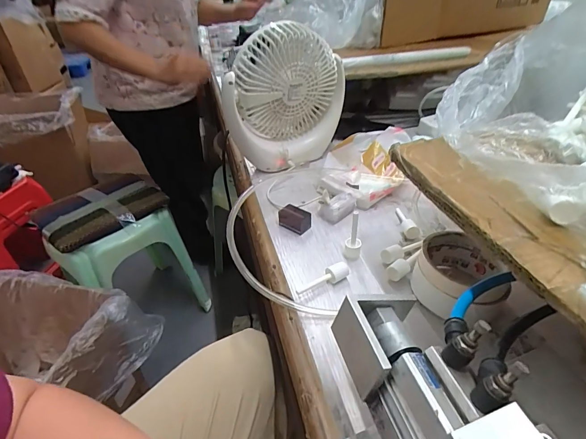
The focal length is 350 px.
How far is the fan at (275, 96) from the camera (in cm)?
56.8
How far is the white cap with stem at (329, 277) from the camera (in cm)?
38.7
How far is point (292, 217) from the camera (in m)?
0.47
